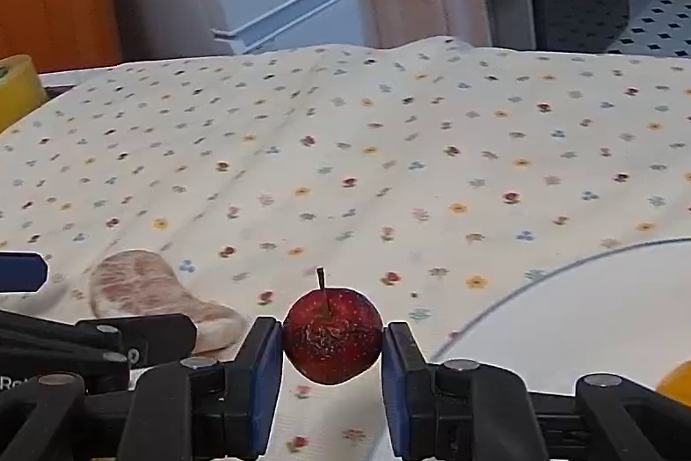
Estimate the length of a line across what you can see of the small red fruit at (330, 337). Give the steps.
Physical span ~ 2.2 cm
Edge pixels: (303, 376), (361, 294)
Span in pixels = sqrt((361 - 303)**2 + (376 - 294)**2) = 100 px
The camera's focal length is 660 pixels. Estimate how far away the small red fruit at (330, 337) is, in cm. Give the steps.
Distance from the camera = focal length * physical span / span in pixels = 660 * 2.2 / 100 = 14.5 cm
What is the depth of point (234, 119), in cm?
42.5
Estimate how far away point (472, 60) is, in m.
0.415
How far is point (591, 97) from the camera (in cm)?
35.7
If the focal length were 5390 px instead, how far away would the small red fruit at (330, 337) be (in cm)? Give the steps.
Distance from the camera = focal length * physical span / span in pixels = 5390 * 2.2 / 100 = 118.6 cm
